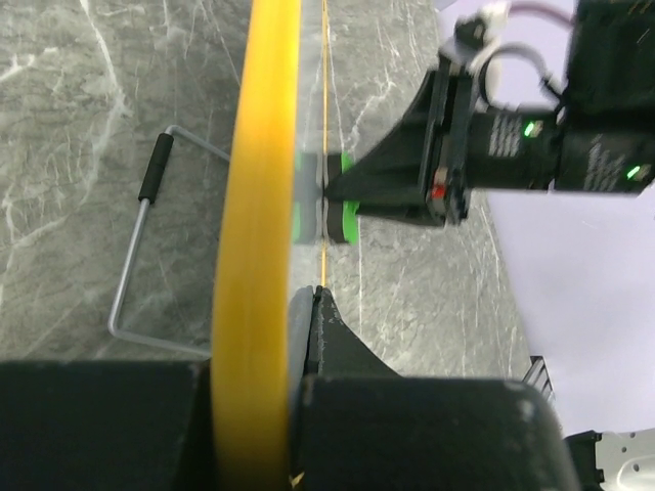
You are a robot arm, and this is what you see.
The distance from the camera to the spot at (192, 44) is 31.8 cm.
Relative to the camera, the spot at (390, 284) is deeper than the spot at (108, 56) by 18.7 cm.
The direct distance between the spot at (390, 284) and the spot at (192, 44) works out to 30.4 cm.
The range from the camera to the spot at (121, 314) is 24.0 cm.
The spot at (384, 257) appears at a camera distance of 45.4 cm.
